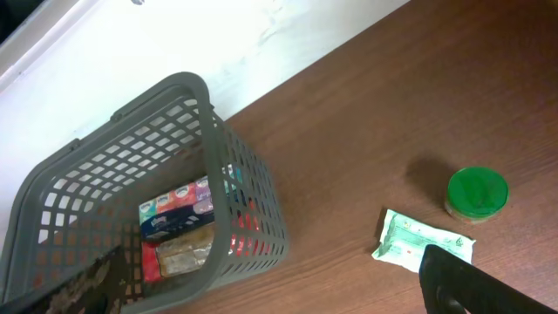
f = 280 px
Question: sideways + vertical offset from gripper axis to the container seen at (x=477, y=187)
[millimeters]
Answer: Right 261 mm; down 119 mm.

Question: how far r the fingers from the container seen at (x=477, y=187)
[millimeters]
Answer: 378 mm.

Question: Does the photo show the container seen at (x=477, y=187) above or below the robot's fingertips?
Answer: Above.

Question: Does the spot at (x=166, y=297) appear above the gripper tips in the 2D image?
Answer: No.

